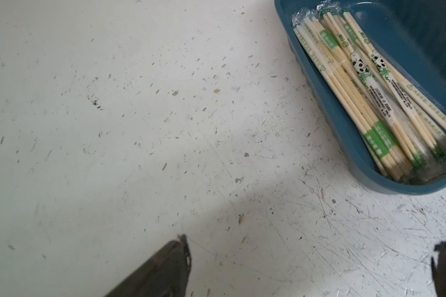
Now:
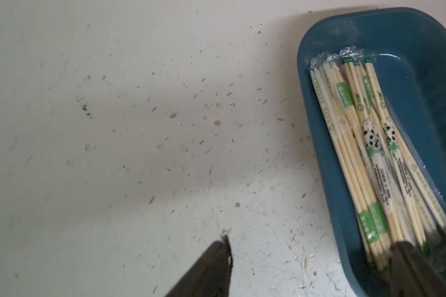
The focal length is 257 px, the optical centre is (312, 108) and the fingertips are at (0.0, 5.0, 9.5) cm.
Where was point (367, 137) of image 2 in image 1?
[357, 66]
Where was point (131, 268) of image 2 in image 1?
[152, 230]
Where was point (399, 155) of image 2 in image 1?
[391, 77]
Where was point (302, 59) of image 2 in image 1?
[283, 20]
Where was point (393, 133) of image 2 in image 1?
[381, 61]
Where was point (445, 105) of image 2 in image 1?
[423, 26]
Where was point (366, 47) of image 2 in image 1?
[340, 0]
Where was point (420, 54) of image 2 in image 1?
out of view
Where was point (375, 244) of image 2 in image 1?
[386, 157]
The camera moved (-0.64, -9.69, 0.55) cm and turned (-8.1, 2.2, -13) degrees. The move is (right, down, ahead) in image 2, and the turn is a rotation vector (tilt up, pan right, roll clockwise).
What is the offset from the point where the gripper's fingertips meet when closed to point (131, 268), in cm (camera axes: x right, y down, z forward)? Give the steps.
In image 1: (152, 230)
Lens distortion: small
With the camera's turn undone = (152, 230) rotated by (8.1, -2.2, 13) degrees = (127, 152)
Parallax in y = 152 − 268 = -116 px
Pixels from centre = 152 − 108 = 44 px
Depth = (focal length × move down − pixels from centre × move ahead) / parallax = (257 × (-9.69) − 44 × 0.55) / (-116) = (-2490.33 − 24.2) / (-116) = -2514.53 / (-116) = 21.7 cm
Right of the camera ≈ -15.4 cm
Down from the camera ≈ 12.8 cm
From the fingertips = (right, down, depth) − fingertips = (-15.4, 12.8, 21.7) − (0.0, 5.0, 9.5) = (-15.4, 7.8, 12.2) cm
Between the fingers? no
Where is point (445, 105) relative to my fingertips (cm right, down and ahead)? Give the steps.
In image 1: (423, 26)
Lens distortion: small
With the camera's turn undone = (423, 26) rotated by (8.1, -2.2, 13) degrees = (437, 14)
Parallax in y = 14 − 105 = -91 px
Pixels from centre = 14 − 108 = -94 px
Depth = (focal length × move down − pixels from centre × move ahead) / parallax = (257 × (-9.69) − (-94) × 0.55) / (-91) = (-2490.33 − (-51.7)) / (-91) = -2438.63 / (-91) = 26.8 cm
Right of the camera = (x − centre x) × depth / focal length = (445 − 312) × 26.8 / 257 = 13.9 cm
Down from the camera = (y − centre y) × depth / focal length = (105 − 108) × 26.8 / 257 = -0.3 cm
From the fingertips = (right, down, depth) − fingertips = (13.9, -0.3, 26.8) − (0.0, 5.0, 9.5) = (13.9, -5.3, 17.3) cm
Between the fingers? no
